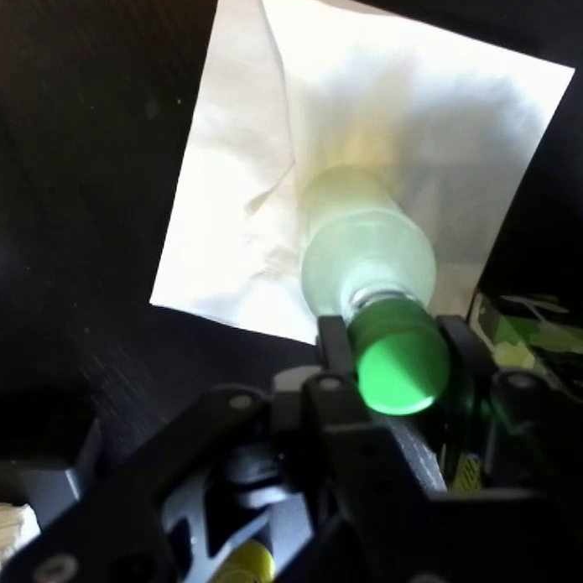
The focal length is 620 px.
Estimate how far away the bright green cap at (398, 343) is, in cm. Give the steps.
Actual size ~ 3.2 cm
Edges: (390, 298), (412, 413)
Size in pixels = sqrt((412 - 390)**2 + (413 - 298)**2) = 117 px
Distance = focal length * actual size / size in pixels = 620 * 3.2 / 117 = 17.0 cm
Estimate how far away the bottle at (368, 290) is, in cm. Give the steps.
Actual size ~ 4.4 cm
Edges: (306, 300), (434, 281)
Size in pixels = sqrt((434 - 306)**2 + (300 - 281)**2) = 129 px
Distance = focal length * actual size / size in pixels = 620 * 4.4 / 129 = 21.1 cm
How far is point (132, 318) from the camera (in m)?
0.326
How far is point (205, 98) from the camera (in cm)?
28.6
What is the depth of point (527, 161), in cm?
29.9
